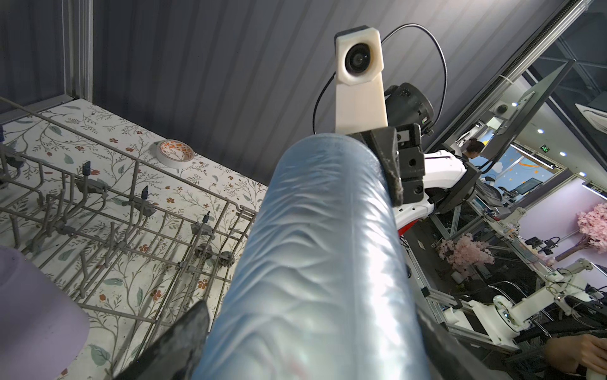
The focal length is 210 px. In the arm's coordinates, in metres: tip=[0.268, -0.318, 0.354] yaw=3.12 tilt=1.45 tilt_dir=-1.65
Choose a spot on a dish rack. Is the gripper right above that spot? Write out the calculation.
Dish rack: at (110, 240)
Where the gripper would land: (302, 313)
Offset right in the picture ≈ -0.199 m
Offset up in the picture ≈ 0.197 m
Picture right, in the arm's axes = (cos(yaw), sin(yaw)) = (cos(3.12), sin(3.12)) = (-1.000, 0.022)
Picture up, in the arm's axes = (-sin(yaw), cos(yaw)) = (-0.022, -1.000)
Move = offset right × picture right + offset up × picture up = -0.199 × (-1.000, 0.022) + 0.197 × (-0.022, -1.000) = (0.195, -0.201) m
Target = tip + move = (0.268, -0.318) + (0.195, -0.201) = (0.463, -0.519) m
Length of the move = √(0.195² + (-0.201)²) = 0.280 m
Lined up (within 0.02 m)? 0.280 ≥ 0.02, so no
